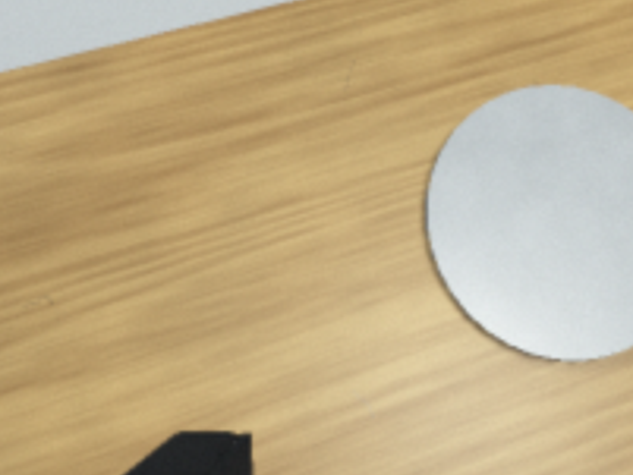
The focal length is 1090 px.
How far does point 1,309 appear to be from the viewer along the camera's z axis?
0.337 meters

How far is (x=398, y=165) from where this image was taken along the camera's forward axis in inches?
14.23

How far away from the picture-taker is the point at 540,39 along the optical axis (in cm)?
37.9

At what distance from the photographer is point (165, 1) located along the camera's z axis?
367 mm

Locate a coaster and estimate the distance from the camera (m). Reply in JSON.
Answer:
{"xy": [562, 224], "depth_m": 0.358}

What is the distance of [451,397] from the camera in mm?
344

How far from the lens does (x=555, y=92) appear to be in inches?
14.56
